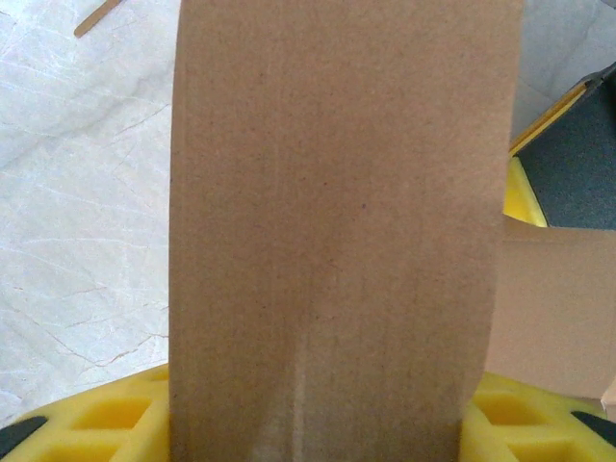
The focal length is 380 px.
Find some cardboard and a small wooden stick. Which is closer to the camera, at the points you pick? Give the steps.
Cardboard: pixel (341, 127), depth ≈ 5.5 cm
Small wooden stick: pixel (90, 21), depth ≈ 19.2 cm
Comparison: 5.5 < 19.2
Closer: cardboard
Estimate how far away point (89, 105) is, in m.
0.197
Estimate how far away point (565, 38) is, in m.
0.205
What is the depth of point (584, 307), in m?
0.211
